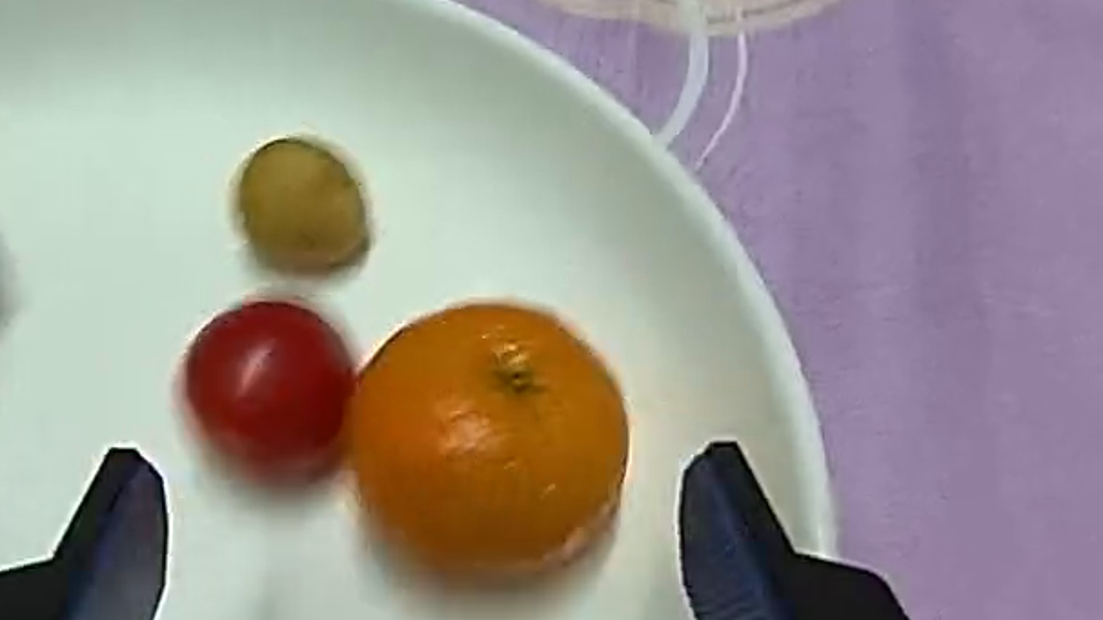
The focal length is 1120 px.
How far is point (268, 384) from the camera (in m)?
0.180
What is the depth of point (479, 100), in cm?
22.5
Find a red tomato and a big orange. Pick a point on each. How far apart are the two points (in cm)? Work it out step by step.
Red tomato: at (268, 375), depth ≈ 18.1 cm
Big orange: at (481, 424), depth ≈ 16.4 cm
Offset in the image plane ≈ 3.4 cm
Depth offset = 18.1 − 16.4 = 1.7 cm
Total distance = √(offset in the image plane² + depth offset²) = √(3.4² + 1.7²) = 3.8 cm
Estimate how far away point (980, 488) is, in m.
0.186
